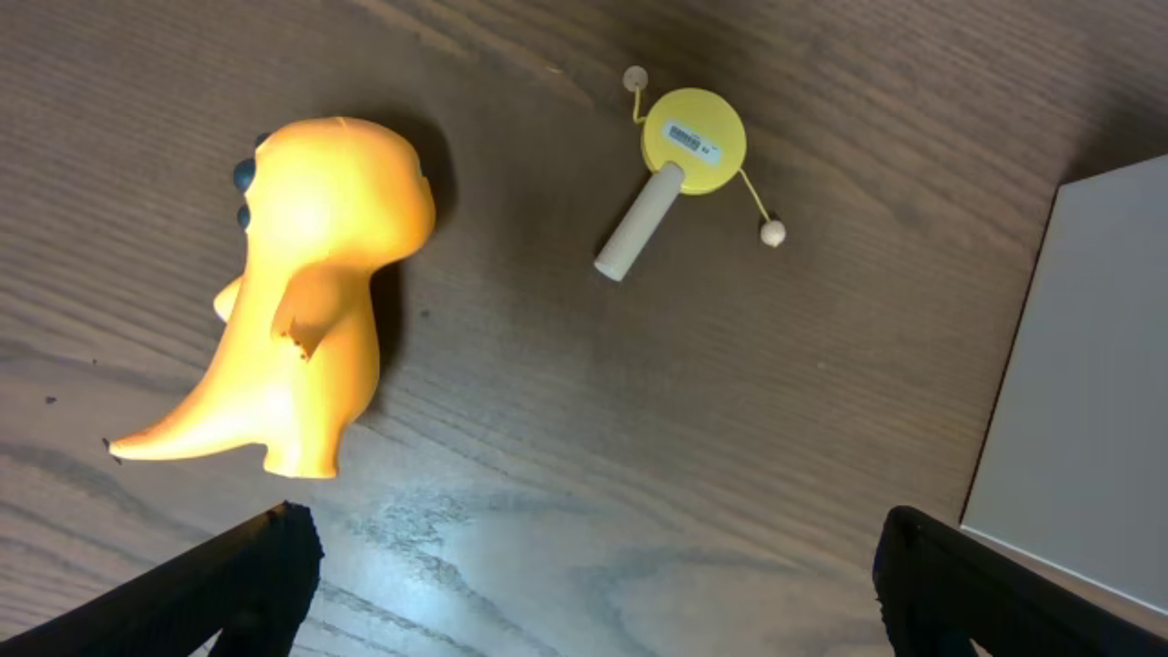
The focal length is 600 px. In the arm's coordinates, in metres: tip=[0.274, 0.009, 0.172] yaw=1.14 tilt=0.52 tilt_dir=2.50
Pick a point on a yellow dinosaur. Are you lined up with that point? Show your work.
Yellow dinosaur: pixel (338, 210)
Going straight down, the gripper lands at: (538, 421)
Error right in the image ≈ -0.076 m
Error up in the image ≈ 0.082 m
Image right, in the arm's axes = (cos(yaw), sin(yaw)) = (cos(1.14), sin(1.14)) = (0.418, 0.909)
Image up, in the arm's axes = (-sin(yaw), cos(yaw)) = (-0.909, 0.418)
Move = error right × image right + error up × image up = -0.076 × (0.418, 0.909) + 0.082 × (-0.909, 0.418) = (-0.106, -0.035) m
New position = tip + move = (0.274, 0.009) + (-0.106, -0.035) = (0.168, -0.026) m
Length of the move = √((-0.106)² + (-0.035)²) = 0.112 m
Lined up (within 0.02 m)? 0.112 ≥ 0.02, so no
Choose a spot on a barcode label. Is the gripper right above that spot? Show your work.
Barcode label: pixel (679, 134)
Going straight down, the gripper lands at: (538, 421)
Error right in the image ≈ 0.063 m
Error up in the image ≈ 0.134 m
Image right, in the arm's axes = (cos(yaw), sin(yaw)) = (cos(1.14), sin(1.14)) = (0.418, 0.909)
Image up, in the arm's axes = (-sin(yaw), cos(yaw)) = (-0.909, 0.418)
Move = error right × image right + error up × image up = 0.063 × (0.418, 0.909) + 0.134 × (-0.909, 0.418) = (-0.095, 0.113) m
New position = tip + move = (0.274, 0.009) + (-0.095, 0.113) = (0.179, 0.122) m
Length of the move = √((-0.095)² + 0.113²) = 0.148 m
Lined up (within 0.02 m)? 0.148 ≥ 0.02, so no
